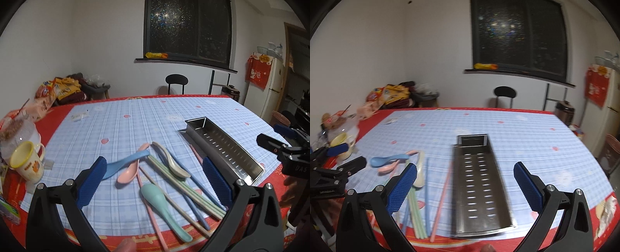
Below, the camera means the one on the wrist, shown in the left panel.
Q: Can you tell how far the cream spoon seen at x=172, y=164 is from the camera?
A: 26.1 cm
Q: So how far is the blue spoon seen at x=124, y=165 from the mint spoon seen at x=161, y=201?
A: 11.6 cm
Q: Which is at a greater distance from the camera, the point at x=253, y=89 or the point at x=92, y=80?
A: the point at x=253, y=89
Q: How much distance separates the camera from the black chair seen at x=176, y=79?
A: 119.8 cm
Q: How far does the blue spoon seen at x=124, y=165 lie from the point of view of this shot?
A: 25.2 cm
